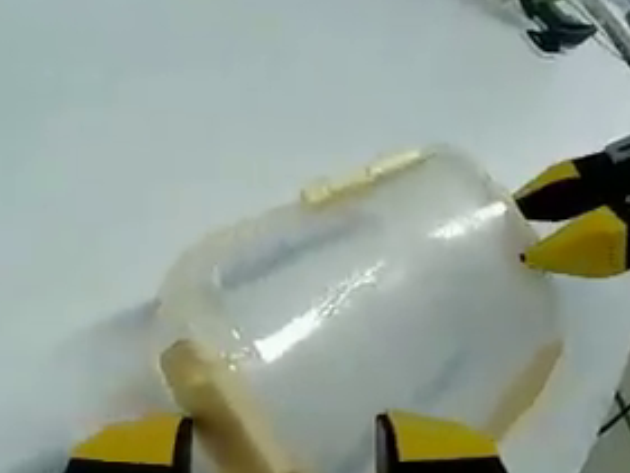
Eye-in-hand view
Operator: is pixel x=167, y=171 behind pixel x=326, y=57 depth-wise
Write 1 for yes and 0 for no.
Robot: 0
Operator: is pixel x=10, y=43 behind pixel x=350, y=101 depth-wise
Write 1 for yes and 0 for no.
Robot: 0
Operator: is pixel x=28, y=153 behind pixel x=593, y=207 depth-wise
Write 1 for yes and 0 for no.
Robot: 0
